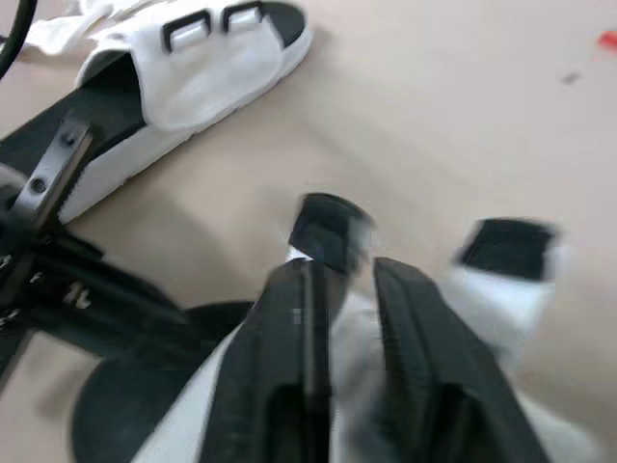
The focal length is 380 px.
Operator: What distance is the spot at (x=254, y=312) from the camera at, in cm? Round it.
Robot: Roughly 8 centimeters
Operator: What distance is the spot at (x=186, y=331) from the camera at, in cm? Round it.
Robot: Roughly 14 centimeters
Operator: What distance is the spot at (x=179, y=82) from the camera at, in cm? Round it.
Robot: Roughly 22 centimeters
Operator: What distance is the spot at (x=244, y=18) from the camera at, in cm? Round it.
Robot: Roughly 23 centimeters
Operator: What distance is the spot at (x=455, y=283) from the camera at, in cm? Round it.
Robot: Roughly 11 centimeters
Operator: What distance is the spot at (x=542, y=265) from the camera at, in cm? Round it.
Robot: Roughly 10 centimeters
